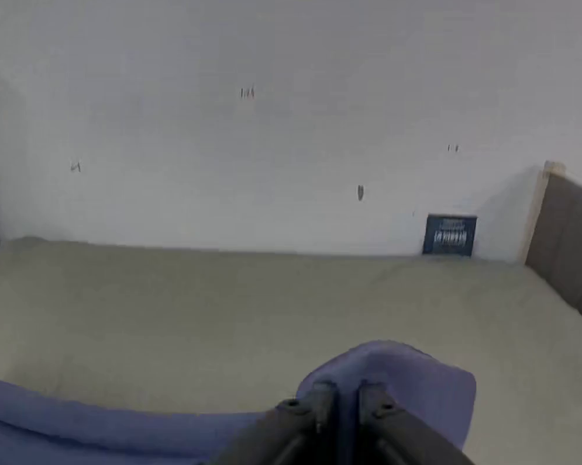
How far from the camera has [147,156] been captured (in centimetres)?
96.6

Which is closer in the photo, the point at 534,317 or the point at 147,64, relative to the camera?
the point at 534,317

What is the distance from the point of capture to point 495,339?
23.14 inches

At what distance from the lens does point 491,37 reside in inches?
28.65

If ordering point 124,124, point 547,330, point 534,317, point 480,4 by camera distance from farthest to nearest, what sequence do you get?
point 124,124, point 480,4, point 534,317, point 547,330

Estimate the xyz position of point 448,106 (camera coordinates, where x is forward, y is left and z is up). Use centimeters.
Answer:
(83.2, -43.7, 36.8)

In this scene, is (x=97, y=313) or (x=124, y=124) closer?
(x=97, y=313)

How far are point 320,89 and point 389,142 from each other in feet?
0.800

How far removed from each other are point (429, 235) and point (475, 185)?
0.220 meters

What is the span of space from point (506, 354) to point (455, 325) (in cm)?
13.5

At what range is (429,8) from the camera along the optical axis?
0.724 metres

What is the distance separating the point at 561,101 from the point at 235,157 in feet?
3.425

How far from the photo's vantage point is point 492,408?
0.438 meters

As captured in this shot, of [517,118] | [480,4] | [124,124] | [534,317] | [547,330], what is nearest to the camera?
[547,330]

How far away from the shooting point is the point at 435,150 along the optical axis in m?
0.889

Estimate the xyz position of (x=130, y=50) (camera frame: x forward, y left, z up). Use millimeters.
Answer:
(838, 498, 534)

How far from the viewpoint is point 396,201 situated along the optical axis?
3.151 feet

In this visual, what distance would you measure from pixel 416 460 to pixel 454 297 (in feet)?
2.610

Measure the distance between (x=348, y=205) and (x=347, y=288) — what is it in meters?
0.275

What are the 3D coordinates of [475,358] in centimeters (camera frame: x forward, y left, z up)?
(55.1, -35.5, -25.1)

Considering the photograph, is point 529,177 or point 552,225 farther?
point 529,177

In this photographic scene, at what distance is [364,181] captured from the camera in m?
0.946

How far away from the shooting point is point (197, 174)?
3.201 feet
